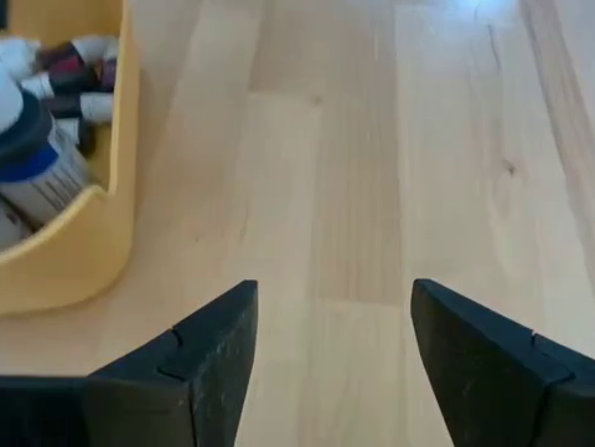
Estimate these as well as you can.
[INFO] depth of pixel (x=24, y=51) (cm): 25
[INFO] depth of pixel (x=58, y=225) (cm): 13
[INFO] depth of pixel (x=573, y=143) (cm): 26
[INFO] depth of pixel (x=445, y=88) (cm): 27
